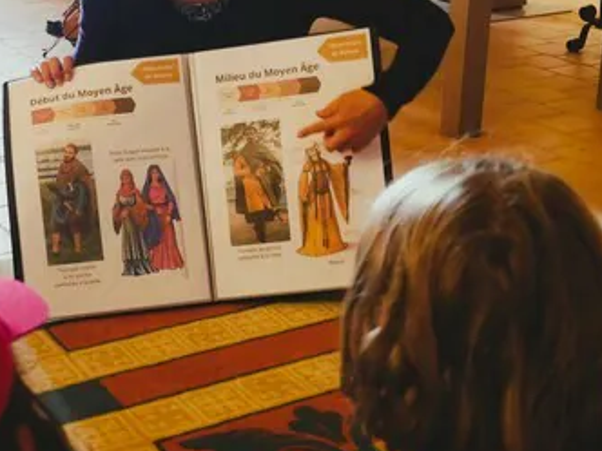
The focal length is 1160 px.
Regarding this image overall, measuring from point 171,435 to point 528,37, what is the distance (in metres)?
2.31

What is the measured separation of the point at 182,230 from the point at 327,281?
21 centimetres

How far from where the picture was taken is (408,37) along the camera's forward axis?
1.65 meters

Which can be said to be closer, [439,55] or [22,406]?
[22,406]

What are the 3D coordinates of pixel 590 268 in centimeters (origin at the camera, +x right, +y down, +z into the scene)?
(17, 3, 72)

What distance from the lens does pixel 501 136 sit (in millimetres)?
2434

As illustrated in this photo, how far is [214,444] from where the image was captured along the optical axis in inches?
49.4

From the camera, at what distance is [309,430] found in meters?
1.29

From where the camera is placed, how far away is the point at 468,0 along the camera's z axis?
2.35 metres

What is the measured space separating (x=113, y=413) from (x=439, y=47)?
697mm

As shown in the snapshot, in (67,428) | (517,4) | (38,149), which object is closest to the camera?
(67,428)

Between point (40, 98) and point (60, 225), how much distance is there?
0.18 meters

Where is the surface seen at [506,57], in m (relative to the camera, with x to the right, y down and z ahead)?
(0.53, -0.43, 3.07)

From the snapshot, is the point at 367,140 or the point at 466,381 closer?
the point at 466,381

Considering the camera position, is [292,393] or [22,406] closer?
[22,406]

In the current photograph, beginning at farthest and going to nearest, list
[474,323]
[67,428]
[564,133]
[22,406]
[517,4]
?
1. [517,4]
2. [564,133]
3. [67,428]
4. [474,323]
5. [22,406]

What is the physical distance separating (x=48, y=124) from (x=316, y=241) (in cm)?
40

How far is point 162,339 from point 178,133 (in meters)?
0.29

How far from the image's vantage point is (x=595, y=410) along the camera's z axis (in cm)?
73

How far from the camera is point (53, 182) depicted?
154 cm

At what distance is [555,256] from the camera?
703mm

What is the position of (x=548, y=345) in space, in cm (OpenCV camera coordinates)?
(15, 7, 71)

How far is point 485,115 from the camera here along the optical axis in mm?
2563
